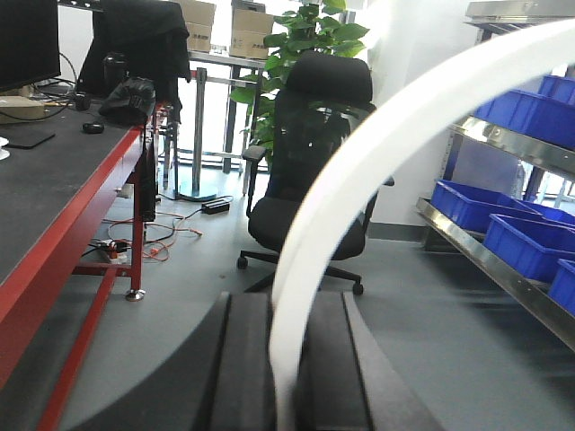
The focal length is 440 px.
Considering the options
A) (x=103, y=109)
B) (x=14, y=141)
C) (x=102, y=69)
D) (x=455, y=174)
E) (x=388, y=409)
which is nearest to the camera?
(x=388, y=409)

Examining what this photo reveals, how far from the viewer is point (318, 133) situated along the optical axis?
2072mm

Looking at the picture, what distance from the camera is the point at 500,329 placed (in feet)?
6.714

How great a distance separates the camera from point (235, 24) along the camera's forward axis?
8.927 feet

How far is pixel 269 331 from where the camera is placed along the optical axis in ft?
0.282

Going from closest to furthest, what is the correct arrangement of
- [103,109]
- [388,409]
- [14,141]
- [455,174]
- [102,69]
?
[388,409] → [14,141] → [103,109] → [102,69] → [455,174]

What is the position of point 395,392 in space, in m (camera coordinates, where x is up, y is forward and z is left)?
(-0.032, 0.073, -0.019)

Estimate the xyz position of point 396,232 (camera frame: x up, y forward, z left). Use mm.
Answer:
(-224, 2729, -735)

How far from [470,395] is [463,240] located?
2.524ft

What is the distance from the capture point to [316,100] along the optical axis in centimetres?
205.4

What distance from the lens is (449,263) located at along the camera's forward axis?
255.0 cm

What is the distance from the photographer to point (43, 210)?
0.861 metres

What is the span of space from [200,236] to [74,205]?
5.122 ft

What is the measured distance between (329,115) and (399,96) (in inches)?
79.20

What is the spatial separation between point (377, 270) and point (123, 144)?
1538mm

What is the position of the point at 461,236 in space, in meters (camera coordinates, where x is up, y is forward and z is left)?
(-0.200, 2.184, -0.903)

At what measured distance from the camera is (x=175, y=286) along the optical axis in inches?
77.55

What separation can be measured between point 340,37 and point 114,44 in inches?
52.76

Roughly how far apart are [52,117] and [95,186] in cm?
61.9

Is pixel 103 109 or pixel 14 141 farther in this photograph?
pixel 103 109

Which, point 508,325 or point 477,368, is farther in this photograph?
point 508,325

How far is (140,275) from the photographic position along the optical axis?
72.20 inches
